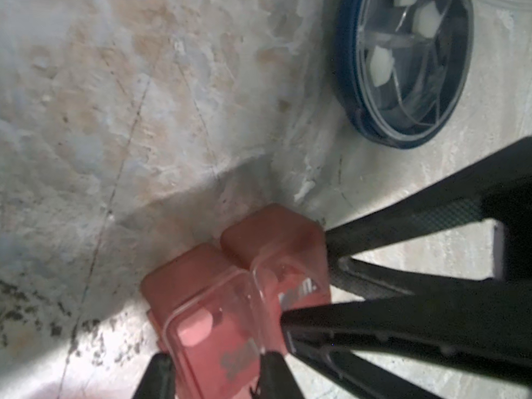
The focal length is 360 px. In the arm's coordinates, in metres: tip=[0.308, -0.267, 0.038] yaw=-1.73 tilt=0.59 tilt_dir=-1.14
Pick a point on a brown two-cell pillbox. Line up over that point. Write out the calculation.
Brown two-cell pillbox: pixel (209, 350)
Going straight down, the gripper lands at: (200, 339)
Offset right in the image ≈ 0.003 m
Offset up in the image ≈ -0.005 m
Image right, in the arm's axes = (cos(yaw), sin(yaw)) = (cos(-1.73), sin(-1.73)) = (-0.159, -0.987)
Image up, in the arm's axes = (-sin(yaw), cos(yaw)) = (0.987, -0.159)
Move = offset right × image right + offset up × image up = 0.003 × (-0.159, -0.987) + (-0.005) × (0.987, -0.159) = (-0.005, -0.002) m
New position = tip + move = (0.308, -0.267) + (-0.005, -0.002) = (0.303, -0.269) m
Length of the move = √((-0.005)² + (-0.002)²) = 0.005 m
Lined up before moving (within 0.02 m)? 0.005 < 0.02, so yes
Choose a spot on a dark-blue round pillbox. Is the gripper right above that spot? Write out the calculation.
Dark-blue round pillbox: pixel (405, 36)
Going straight down, the gripper lands at: (200, 339)
Offset right in the image ≈ 0.093 m
Offset up in the image ≈ 0.085 m
Image right, in the arm's axes = (cos(yaw), sin(yaw)) = (cos(-1.73), sin(-1.73)) = (-0.159, -0.987)
Image up, in the arm's axes = (-sin(yaw), cos(yaw)) = (0.987, -0.159)
Move = offset right × image right + offset up × image up = 0.093 × (-0.159, -0.987) + 0.085 × (0.987, -0.159) = (0.069, -0.105) m
New position = tip + move = (0.308, -0.267) + (0.069, -0.105) = (0.377, -0.372) m
Length of the move = √(0.069² + (-0.105)²) = 0.126 m
Lined up (within 0.02 m)? 0.126 ≥ 0.02, so no
